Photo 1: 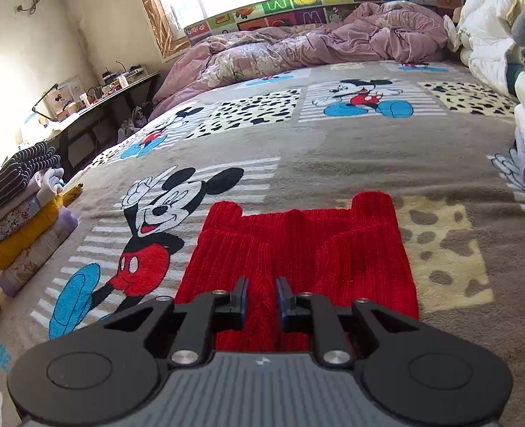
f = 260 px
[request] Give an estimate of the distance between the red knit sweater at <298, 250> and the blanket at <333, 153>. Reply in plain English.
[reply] The direct distance between the red knit sweater at <298, 250> and the blanket at <333, 153> works out to 190 mm.
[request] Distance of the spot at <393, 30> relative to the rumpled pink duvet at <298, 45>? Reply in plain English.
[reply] Going straight from the rumpled pink duvet at <298, 45> to the spot at <393, 30> covers 465 mm.
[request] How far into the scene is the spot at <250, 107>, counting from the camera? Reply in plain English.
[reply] The spot at <250, 107> is at a depth of 680 mm.
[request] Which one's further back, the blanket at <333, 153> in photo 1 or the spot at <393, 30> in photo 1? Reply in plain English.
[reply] Between the blanket at <333, 153> in photo 1 and the spot at <393, 30> in photo 1, the object deeper in the scene is the spot at <393, 30> in photo 1.
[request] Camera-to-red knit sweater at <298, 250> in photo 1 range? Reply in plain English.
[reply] In camera coordinates, the red knit sweater at <298, 250> in photo 1 has a depth of 208 mm.
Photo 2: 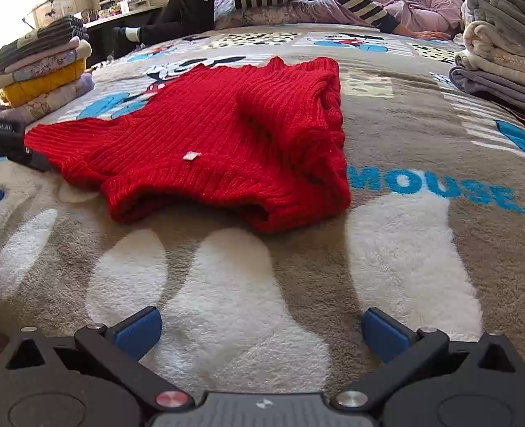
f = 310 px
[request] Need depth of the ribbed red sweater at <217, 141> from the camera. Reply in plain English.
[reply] The picture puts the ribbed red sweater at <217, 141> at a depth of 256 mm.
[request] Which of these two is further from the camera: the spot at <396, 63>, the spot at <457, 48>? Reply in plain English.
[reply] From the camera's viewpoint, the farther of the spot at <396, 63> and the spot at <457, 48> is the spot at <457, 48>.
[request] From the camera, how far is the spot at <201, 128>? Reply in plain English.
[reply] From the viewpoint of this photo, the spot at <201, 128> is 275 mm away.
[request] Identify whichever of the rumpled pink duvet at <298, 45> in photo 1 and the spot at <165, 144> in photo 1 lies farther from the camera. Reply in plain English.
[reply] Ranking the rumpled pink duvet at <298, 45> in photo 1 and the spot at <165, 144> in photo 1 by depth, the farther comes out as the rumpled pink duvet at <298, 45> in photo 1.
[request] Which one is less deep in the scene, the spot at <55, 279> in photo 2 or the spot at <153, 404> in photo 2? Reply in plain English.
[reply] Checking the spot at <55, 279> in photo 2 against the spot at <153, 404> in photo 2, the one with less depth is the spot at <153, 404> in photo 2.
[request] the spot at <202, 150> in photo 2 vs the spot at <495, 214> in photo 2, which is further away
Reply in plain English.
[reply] Between the spot at <202, 150> in photo 2 and the spot at <495, 214> in photo 2, the more distant from the lens is the spot at <202, 150> in photo 2.
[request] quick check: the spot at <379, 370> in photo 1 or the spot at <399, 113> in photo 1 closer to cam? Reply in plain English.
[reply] Of the spot at <399, 113> in photo 1 and the spot at <379, 370> in photo 1, the one nearer the lens is the spot at <379, 370> in photo 1.
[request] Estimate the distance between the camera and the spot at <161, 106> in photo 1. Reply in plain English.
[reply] The spot at <161, 106> in photo 1 sits 1359 mm from the camera.
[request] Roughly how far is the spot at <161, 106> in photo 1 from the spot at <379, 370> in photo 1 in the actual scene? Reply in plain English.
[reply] Between the spot at <161, 106> in photo 1 and the spot at <379, 370> in photo 1, the distance is 1604 mm.
